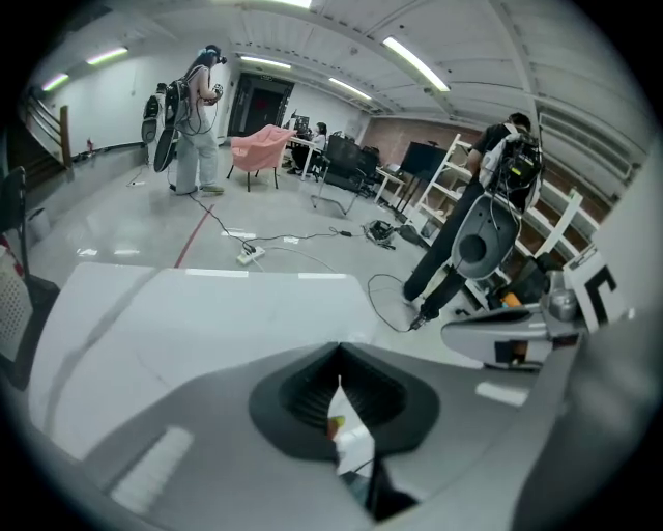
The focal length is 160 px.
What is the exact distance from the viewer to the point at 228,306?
0.31 m

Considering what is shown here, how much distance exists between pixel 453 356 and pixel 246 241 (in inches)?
73.41

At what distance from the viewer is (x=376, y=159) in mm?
3180

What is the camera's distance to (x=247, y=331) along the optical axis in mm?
293

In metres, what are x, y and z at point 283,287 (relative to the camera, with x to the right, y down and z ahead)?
(-0.145, 0.061, 0.411)

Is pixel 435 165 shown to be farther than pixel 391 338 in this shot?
Yes

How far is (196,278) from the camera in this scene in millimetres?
320

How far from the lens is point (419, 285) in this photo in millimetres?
1146

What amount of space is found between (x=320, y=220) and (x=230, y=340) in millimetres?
1652

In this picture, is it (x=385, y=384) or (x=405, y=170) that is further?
(x=405, y=170)

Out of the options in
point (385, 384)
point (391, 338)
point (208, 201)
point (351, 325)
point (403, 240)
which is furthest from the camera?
point (403, 240)

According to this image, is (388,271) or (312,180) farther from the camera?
(312,180)

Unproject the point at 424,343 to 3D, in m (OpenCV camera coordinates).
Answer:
(0.638, 0.572, 0.984)

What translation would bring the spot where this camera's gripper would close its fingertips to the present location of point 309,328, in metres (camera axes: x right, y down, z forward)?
(-0.074, 0.097, 0.245)

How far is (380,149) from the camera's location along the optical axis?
4.17m

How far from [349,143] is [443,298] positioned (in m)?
2.18

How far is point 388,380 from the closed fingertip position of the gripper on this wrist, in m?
0.05

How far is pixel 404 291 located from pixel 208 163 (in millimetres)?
2362

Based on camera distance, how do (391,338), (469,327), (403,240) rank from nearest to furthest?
1. (469,327)
2. (391,338)
3. (403,240)

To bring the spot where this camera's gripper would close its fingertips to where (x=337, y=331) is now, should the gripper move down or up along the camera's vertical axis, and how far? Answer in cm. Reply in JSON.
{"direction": "down", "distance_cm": 11.3}

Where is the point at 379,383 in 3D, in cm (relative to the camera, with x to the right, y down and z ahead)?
(2.2, 6.1, 6.8)

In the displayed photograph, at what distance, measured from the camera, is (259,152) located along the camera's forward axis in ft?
4.94

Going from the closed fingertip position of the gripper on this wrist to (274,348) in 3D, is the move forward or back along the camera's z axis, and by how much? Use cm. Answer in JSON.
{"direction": "forward", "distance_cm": 18.1}

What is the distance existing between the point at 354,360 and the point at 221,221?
152.2cm

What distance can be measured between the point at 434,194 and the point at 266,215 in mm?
3111

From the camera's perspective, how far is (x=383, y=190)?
13.038ft

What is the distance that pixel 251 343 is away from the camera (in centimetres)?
27.9
